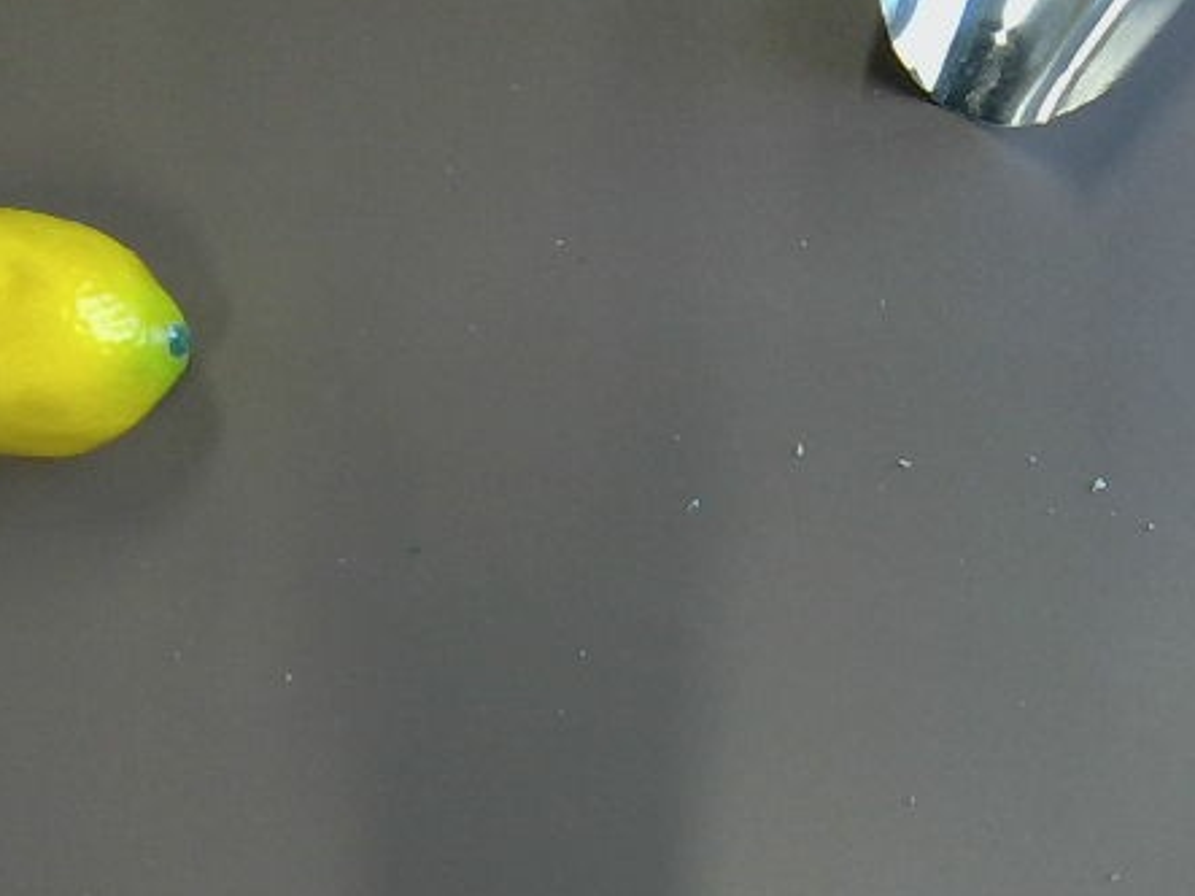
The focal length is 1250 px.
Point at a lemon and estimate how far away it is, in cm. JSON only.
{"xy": [44, 338], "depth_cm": 29.8}
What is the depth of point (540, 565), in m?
0.35
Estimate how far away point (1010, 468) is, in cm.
33.9
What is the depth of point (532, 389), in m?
0.35
